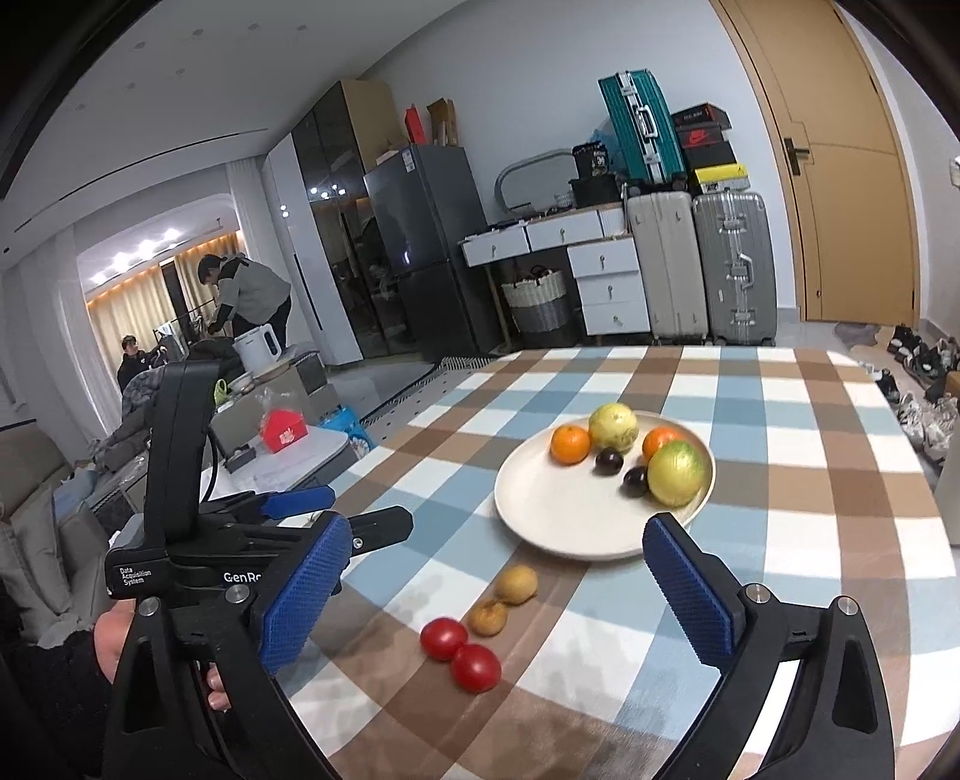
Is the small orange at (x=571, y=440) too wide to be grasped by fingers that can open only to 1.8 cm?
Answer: Yes.
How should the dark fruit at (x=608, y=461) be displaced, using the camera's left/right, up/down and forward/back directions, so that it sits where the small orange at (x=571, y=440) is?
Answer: 3.0 cm to the left, 1.9 cm up, 3.3 cm forward.
